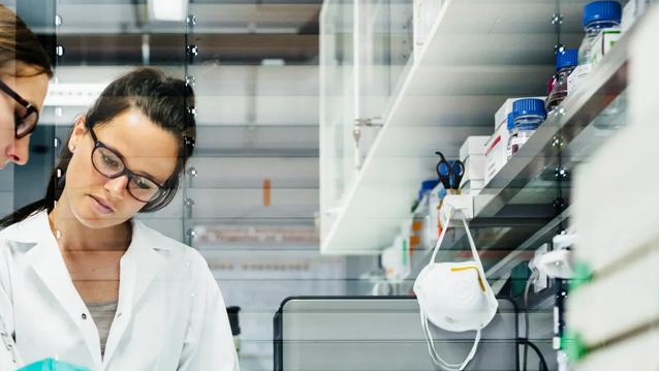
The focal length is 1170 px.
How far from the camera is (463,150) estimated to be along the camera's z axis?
8.48ft

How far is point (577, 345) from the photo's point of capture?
38.9 inches

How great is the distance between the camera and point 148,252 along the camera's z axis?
2.34 meters

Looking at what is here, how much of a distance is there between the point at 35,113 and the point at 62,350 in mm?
475

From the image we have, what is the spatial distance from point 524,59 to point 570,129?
1.29 ft

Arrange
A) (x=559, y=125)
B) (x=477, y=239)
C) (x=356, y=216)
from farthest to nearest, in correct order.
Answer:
1. (x=356, y=216)
2. (x=477, y=239)
3. (x=559, y=125)

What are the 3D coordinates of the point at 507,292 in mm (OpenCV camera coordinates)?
(367, 222, 2466)

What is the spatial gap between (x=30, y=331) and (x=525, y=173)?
100 centimetres

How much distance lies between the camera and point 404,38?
2850mm

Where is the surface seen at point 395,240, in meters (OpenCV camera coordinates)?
(0.17, 0.14, 3.00)

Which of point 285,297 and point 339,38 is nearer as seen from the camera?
point 285,297

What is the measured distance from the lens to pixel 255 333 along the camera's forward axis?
2.40 metres

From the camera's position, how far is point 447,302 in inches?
94.2

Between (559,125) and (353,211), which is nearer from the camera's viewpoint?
(559,125)

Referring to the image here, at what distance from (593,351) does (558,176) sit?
143 centimetres

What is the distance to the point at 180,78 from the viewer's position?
2.46 meters

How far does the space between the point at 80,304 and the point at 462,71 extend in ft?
3.12

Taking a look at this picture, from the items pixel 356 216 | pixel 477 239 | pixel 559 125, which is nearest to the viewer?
pixel 559 125

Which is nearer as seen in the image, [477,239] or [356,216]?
[477,239]

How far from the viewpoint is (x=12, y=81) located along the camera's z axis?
7.48ft

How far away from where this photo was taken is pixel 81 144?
2315 millimetres

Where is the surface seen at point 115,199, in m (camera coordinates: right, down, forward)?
(-0.43, 0.03, 2.32)

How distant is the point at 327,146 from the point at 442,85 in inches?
14.6
